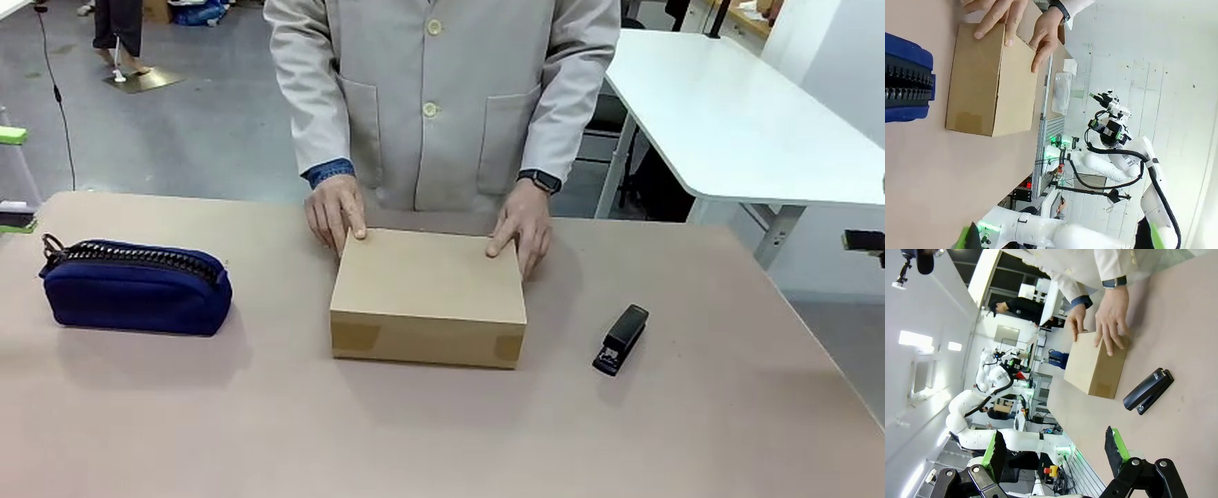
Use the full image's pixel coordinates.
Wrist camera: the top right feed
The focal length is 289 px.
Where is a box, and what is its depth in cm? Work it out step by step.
Location: (993, 82)
Opposite edges: (987, 136), (1000, 23)
Size in the image = sqrt((1000 - 987)**2 + (136 - 23)**2) = 114 px
Physical size ~ 17.7 cm
Depth = focal length * physical size / size in the image = 289 * 17.7 / 114 = 44.9 cm
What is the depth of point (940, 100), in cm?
43.8
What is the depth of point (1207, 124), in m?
3.14
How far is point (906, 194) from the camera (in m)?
0.38
